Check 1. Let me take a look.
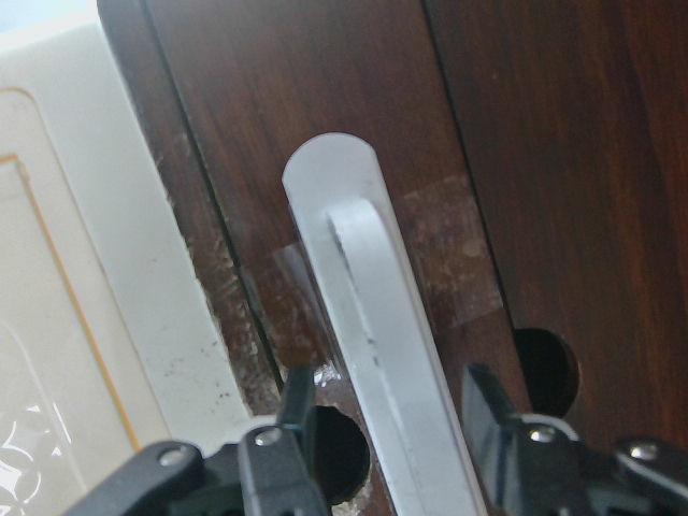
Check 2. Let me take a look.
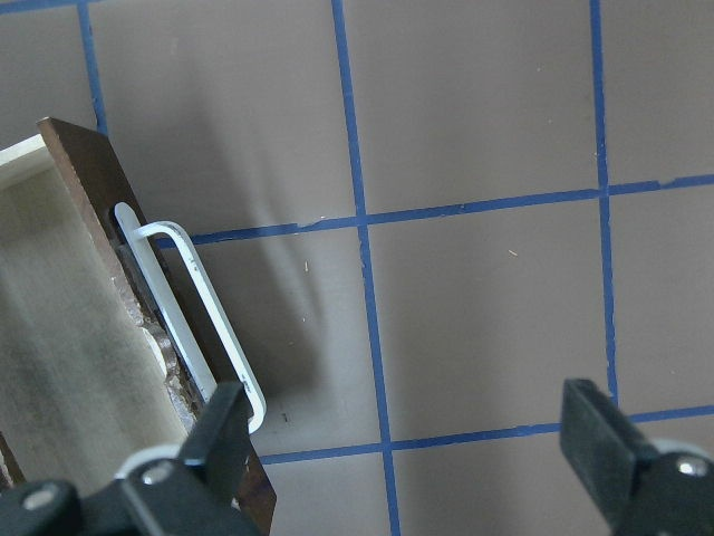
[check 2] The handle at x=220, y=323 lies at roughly 36.4 cm from the camera.
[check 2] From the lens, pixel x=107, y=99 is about 48.9 cm away.
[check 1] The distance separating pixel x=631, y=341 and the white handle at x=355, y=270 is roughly 11.1 cm.
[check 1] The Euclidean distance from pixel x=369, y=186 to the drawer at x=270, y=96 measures 4.0 cm.
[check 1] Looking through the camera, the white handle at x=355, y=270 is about 12.5 cm away.
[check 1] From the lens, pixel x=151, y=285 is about 15.9 cm away.
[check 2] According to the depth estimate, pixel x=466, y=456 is 54.0 cm from the camera.
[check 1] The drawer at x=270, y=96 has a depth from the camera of 15.1 cm.
